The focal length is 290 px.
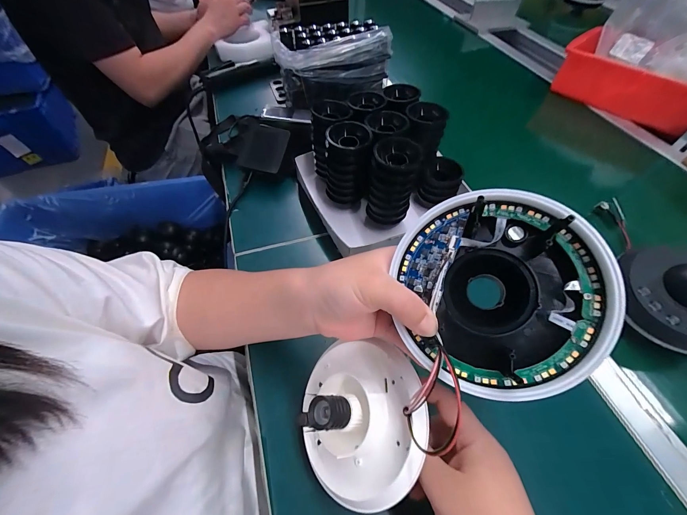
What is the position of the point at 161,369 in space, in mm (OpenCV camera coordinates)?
(-146, 90, 235)

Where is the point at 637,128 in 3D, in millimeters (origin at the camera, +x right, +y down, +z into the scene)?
(616, -271, 616)

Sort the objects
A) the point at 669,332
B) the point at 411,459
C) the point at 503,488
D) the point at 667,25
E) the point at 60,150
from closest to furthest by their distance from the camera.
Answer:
1. the point at 503,488
2. the point at 411,459
3. the point at 669,332
4. the point at 667,25
5. the point at 60,150

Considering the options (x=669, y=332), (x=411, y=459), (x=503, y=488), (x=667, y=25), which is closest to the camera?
(x=503, y=488)

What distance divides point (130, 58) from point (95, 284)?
0.658 meters

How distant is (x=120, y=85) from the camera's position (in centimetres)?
66.8

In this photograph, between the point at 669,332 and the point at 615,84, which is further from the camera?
the point at 615,84

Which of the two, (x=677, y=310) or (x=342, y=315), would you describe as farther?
(x=677, y=310)

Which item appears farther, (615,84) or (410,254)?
(615,84)

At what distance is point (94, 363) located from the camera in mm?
201

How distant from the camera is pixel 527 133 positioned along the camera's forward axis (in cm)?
84.0

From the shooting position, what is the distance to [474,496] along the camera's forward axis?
6.93 inches

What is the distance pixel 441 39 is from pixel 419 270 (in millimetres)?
1124

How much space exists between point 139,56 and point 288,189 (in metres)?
0.498

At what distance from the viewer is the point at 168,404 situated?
220 millimetres

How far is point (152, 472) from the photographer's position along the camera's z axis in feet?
0.632

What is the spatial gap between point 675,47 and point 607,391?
72.3 centimetres

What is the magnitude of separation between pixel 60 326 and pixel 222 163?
38.6 cm

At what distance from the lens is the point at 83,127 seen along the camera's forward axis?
1.458 meters

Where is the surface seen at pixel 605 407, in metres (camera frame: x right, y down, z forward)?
(0.276, 0.157, 0.309)

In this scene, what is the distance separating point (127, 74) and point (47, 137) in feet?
4.255

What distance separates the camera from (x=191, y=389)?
0.243 metres

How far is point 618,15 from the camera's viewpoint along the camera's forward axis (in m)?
0.647
